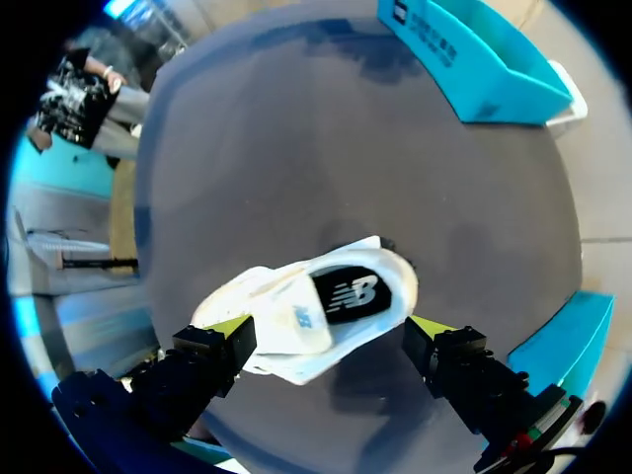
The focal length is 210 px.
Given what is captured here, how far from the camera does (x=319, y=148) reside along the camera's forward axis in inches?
10.26

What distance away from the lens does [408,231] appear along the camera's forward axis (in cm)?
25.0

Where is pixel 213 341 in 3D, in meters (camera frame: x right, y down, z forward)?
(-0.045, 0.038, 0.065)

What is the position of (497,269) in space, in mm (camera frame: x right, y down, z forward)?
(252, 39, 237)

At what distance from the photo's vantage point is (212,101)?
280 mm

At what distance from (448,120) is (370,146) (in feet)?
0.479

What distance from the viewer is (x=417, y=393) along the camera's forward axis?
0.795ft

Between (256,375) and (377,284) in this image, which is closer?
(377,284)

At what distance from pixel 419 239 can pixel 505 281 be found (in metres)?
0.173

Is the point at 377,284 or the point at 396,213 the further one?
the point at 396,213

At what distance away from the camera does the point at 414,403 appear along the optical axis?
0.794ft

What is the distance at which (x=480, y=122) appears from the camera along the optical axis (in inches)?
9.50

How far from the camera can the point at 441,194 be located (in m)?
0.247

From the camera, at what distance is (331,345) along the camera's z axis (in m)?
0.166

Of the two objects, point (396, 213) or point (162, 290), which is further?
point (162, 290)

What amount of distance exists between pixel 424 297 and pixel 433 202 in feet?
0.411

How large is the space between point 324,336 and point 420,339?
9.8 centimetres
